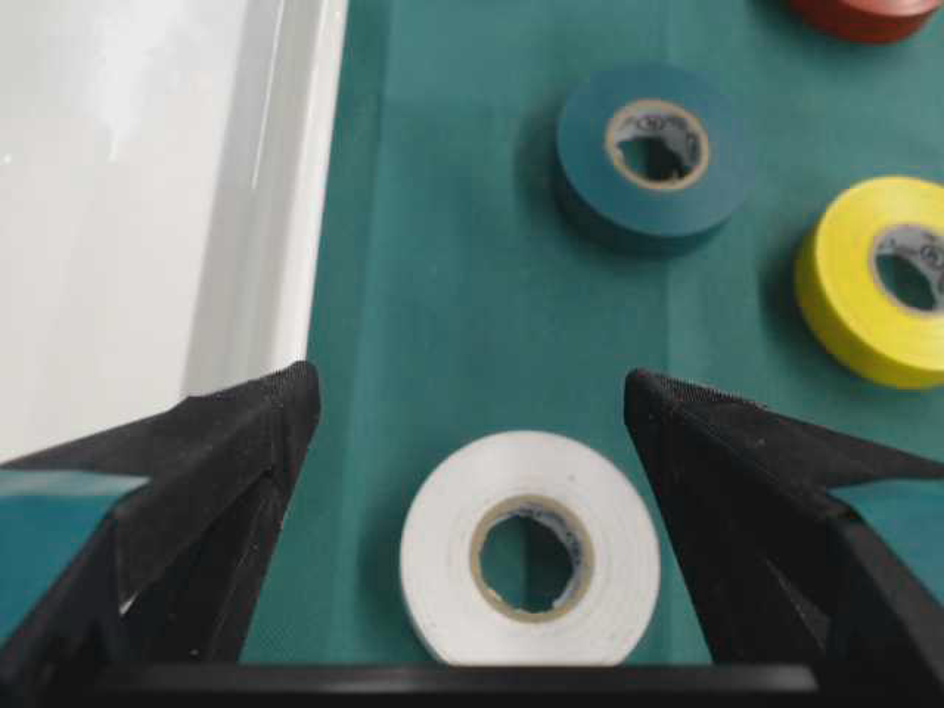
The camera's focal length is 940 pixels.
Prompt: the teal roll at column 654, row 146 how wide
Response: 7.0 centimetres

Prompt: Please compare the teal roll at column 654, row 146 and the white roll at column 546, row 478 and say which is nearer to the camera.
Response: The white roll

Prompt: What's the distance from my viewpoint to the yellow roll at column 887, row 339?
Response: 30.9 centimetres

